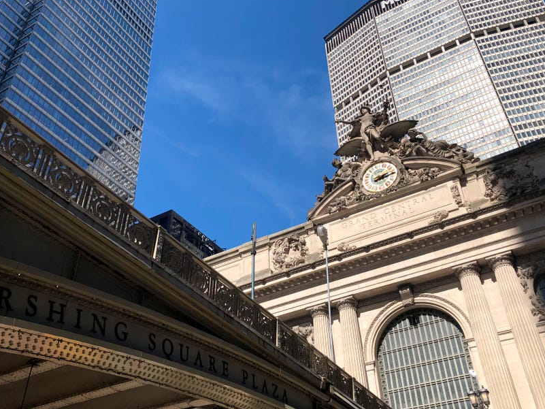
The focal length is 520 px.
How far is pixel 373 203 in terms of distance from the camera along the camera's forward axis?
3007 cm

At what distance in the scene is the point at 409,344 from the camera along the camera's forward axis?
25.8 meters

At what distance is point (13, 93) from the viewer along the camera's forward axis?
7761cm

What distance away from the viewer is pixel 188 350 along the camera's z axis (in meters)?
8.43

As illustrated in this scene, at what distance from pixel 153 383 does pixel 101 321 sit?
1368 mm

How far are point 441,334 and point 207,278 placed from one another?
18946 millimetres

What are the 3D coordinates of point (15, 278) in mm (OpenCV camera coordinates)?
(-3141, 909, 6336)

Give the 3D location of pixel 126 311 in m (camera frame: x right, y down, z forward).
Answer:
(-2.12, 1.56, 7.55)

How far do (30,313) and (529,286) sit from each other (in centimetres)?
2301

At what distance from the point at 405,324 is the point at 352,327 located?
2.75m

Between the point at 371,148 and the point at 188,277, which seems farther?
the point at 371,148

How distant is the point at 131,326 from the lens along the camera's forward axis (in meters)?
7.64

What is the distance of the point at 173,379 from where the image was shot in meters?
8.01

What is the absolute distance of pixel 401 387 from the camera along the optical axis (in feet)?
81.2

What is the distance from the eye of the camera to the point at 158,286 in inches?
324

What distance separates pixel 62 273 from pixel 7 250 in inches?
32.9

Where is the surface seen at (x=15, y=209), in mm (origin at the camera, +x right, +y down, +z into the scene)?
(-3368, 63, 6770)

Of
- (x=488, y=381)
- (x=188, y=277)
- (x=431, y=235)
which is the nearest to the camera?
(x=188, y=277)

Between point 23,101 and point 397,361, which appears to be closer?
point 397,361

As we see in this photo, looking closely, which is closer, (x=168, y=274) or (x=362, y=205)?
(x=168, y=274)

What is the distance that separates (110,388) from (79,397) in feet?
2.17

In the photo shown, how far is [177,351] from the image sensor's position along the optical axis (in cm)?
821

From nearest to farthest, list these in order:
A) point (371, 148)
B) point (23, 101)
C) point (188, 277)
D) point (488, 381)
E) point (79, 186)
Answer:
point (79, 186) < point (188, 277) < point (488, 381) < point (371, 148) < point (23, 101)
